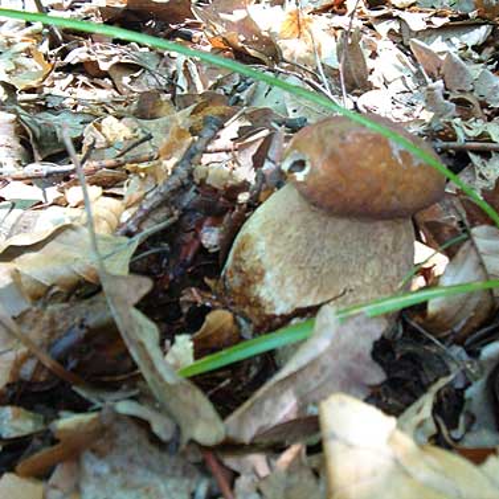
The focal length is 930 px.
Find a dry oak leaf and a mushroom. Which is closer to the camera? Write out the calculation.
Dry oak leaf: pixel (314, 375), depth ≈ 30.8 cm
Mushroom: pixel (331, 223), depth ≈ 34.7 cm
Comparison: 30.8 < 34.7
Closer to the camera: dry oak leaf
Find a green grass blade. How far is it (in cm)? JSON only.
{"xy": [343, 314], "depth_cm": 30.5}
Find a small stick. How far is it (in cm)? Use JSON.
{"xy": [175, 178], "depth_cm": 38.4}
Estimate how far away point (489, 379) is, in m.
0.334
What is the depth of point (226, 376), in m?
0.334
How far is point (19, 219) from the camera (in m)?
0.418
